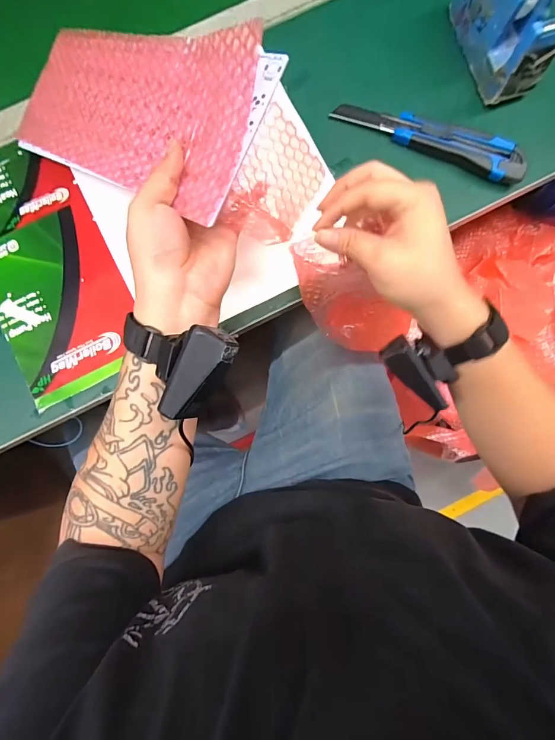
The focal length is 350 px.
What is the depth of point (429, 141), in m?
0.373
